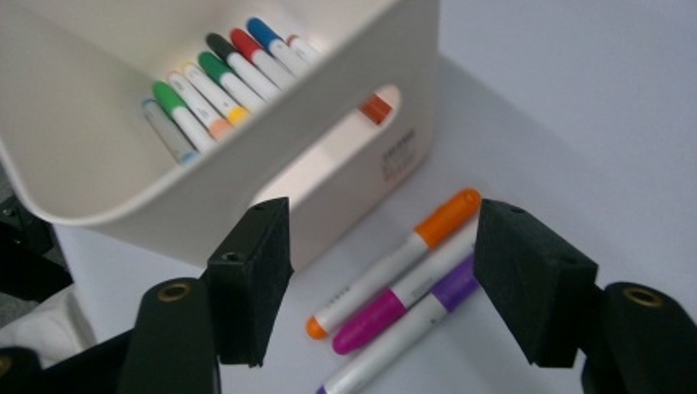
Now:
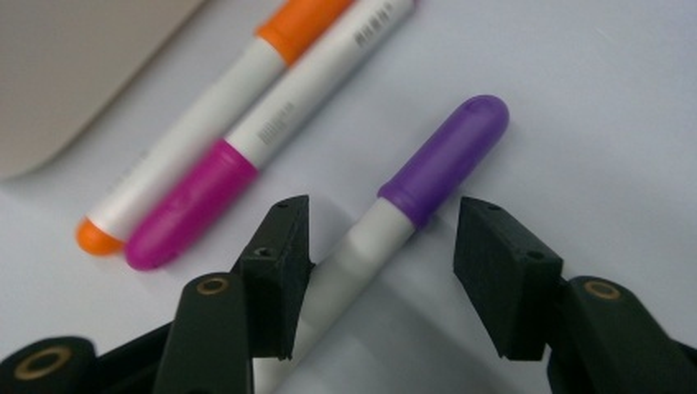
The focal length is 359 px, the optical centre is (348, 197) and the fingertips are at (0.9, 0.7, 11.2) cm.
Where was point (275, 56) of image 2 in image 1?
[423, 244]
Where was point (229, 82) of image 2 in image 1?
[396, 257]
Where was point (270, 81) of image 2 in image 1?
[419, 257]
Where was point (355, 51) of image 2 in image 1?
[470, 251]
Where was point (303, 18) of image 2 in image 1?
[442, 225]
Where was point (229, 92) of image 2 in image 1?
[395, 262]
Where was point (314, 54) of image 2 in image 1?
[446, 249]
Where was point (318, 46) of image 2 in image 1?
[448, 244]
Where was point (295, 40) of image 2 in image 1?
[435, 237]
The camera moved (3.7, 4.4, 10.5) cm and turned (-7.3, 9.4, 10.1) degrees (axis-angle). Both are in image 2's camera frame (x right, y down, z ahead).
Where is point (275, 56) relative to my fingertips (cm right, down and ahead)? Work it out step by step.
In image 1: (423, 244)
Lens distortion: small
With the camera's turn undone = (423, 244) rotated by (7.3, -9.4, -10.1) degrees = (366, 189)
Parallax in y = 189 - 56 = 133 px
Pixels from centre = 189 - 197 = -8 px
Depth = (focal length × move down - pixels from centre × move ahead) / parallax = (359 × 4.4 - (-8) × 10.5) / 133 = (1579.6 - (-84)) / 133 = 1663.6 / 133 = 12.5 cm
Right of the camera = (x - centre x) × depth / focal length = (275 - 348) × 12.5 / 359 = -2.5 cm
Down from the camera = (y - centre y) × depth / focal length = (56 - 197) × 12.5 / 359 = -4.9 cm
Offset = (right, down, depth) - fingertips = (-2.5, -4.9, 12.5) - (0.9, 0.7, 11.2) = (-3.4, -5.6, 1.3) cm
Would closing now pinch that exact spot? no
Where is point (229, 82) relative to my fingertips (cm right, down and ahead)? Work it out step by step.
In image 1: (396, 257)
Lens distortion: small
With the camera's turn undone = (396, 257) rotated by (7.3, -9.4, -10.1) degrees = (342, 207)
Parallax in y = 207 - 82 = 125 px
Pixels from centre = 207 - 197 = 10 px
Depth = (focal length × move down - pixels from centre × move ahead) / parallax = (359 × 4.4 - 10 × 10.5) / 125 = (1579.6 - 105) / 125 = 1474.6 / 125 = 11.8 cm
Right of the camera = (x - centre x) × depth / focal length = (229 - 348) × 11.8 / 359 = -3.9 cm
Down from the camera = (y - centre y) × depth / focal length = (82 - 197) × 11.8 / 359 = -3.8 cm
Offset = (right, down, depth) - fingertips = (-3.9, -3.8, 11.8) - (0.9, 0.7, 11.2) = (-4.8, -4.5, 0.6) cm
Would closing now pinch that exact spot? no
